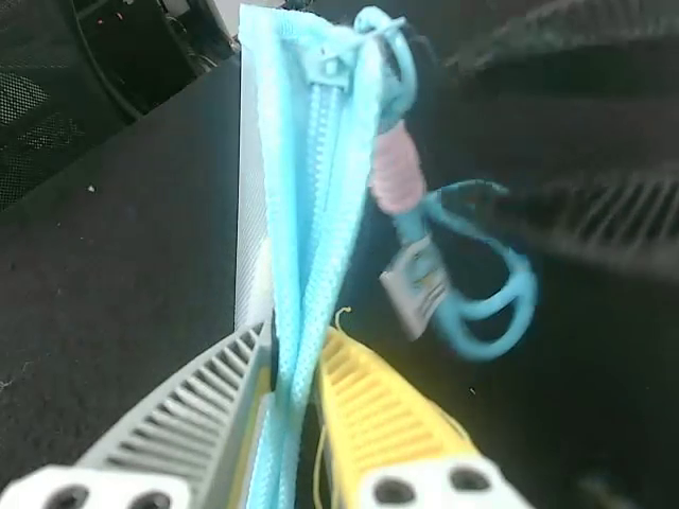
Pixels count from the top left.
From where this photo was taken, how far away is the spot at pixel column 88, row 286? 36.7 centimetres.
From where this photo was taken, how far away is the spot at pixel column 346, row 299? 29.2 centimetres.
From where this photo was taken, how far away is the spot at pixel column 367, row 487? 7.4 centimetres.
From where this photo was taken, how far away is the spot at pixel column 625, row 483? 21.2 centimetres.
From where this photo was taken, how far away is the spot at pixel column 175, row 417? 8.9 centimetres.
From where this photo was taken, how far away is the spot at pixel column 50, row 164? 55.1 centimetres.
